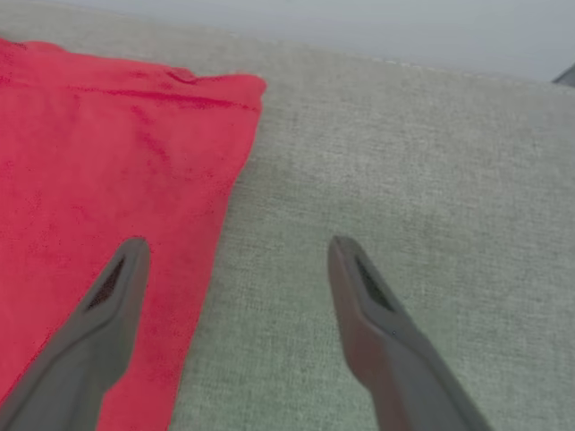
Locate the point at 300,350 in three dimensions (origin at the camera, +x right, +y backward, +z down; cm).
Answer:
(0.4, -18.6, 5.4)

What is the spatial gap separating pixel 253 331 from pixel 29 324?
87mm

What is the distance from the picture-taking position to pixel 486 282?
210mm

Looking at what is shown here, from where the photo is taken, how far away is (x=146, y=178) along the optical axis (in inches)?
7.75

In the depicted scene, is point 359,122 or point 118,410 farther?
point 359,122

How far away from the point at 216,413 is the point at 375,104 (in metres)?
0.16

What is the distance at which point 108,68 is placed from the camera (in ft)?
0.69

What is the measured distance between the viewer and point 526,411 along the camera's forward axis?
0.657ft

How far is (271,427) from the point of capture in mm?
177

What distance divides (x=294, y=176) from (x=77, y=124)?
0.353ft

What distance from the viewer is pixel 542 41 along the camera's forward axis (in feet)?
1.14

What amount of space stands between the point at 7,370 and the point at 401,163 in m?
0.19

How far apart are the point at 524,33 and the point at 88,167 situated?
32.6 centimetres

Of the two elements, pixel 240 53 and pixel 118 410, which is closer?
pixel 118 410

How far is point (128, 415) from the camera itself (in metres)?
0.17

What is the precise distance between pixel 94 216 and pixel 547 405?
0.671 ft

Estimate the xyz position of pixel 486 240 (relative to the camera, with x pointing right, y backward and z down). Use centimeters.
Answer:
(8.8, -21.5, 1.0)

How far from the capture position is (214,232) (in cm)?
19.3

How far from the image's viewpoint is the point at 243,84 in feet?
0.71

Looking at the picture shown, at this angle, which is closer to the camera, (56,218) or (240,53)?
(56,218)

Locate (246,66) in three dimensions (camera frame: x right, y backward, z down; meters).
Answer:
(-0.021, -0.225, -0.078)
